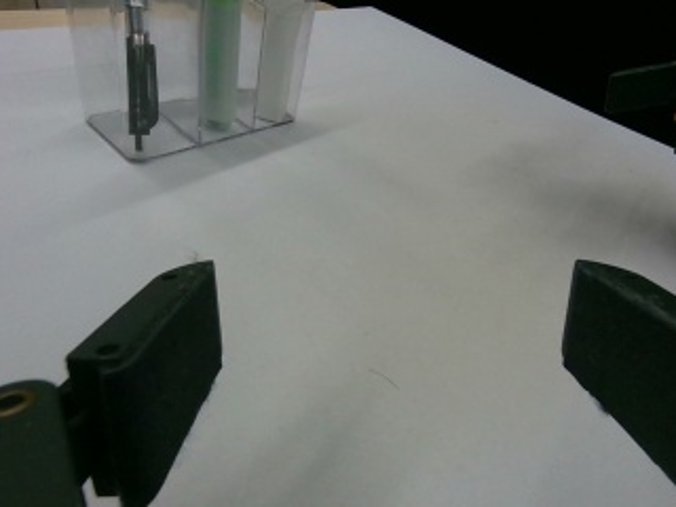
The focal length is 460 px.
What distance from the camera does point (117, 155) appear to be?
265 mm

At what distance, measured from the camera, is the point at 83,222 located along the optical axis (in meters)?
0.221

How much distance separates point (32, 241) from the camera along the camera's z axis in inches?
8.09

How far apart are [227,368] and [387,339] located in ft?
0.234

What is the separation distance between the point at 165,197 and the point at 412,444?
174mm

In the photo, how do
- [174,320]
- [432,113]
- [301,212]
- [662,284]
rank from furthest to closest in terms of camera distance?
[432,113] → [662,284] → [301,212] → [174,320]

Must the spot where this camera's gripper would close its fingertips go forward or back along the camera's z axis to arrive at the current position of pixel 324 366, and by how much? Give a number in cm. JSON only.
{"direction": "forward", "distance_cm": 7.6}

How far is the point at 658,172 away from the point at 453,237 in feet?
0.940

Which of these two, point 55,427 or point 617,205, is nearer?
point 55,427

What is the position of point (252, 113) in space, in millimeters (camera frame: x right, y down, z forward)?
(-55, -91, 300)

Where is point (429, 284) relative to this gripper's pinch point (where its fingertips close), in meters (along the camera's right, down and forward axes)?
(0.034, 0.009, 0.127)

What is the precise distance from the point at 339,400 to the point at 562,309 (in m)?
0.144

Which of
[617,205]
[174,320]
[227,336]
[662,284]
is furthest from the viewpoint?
[617,205]

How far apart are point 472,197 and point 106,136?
0.762 ft

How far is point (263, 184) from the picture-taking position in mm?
274

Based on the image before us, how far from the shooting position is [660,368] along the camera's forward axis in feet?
0.226

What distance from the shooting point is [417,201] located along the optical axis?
29.6cm

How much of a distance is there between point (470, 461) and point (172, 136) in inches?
8.94

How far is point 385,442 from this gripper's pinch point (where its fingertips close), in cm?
8.5

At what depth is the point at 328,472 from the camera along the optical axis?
15.7 centimetres

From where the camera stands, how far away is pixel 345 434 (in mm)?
169

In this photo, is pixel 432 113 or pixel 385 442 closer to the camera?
pixel 385 442

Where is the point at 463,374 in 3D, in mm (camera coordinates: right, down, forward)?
(56, 54, 200)

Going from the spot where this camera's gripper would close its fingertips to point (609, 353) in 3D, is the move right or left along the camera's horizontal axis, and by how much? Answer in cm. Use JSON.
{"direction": "right", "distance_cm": 3.4}

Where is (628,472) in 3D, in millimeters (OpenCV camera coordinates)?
(119, 89, 181)

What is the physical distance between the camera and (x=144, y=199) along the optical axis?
0.242 meters

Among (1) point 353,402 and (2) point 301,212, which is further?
(2) point 301,212
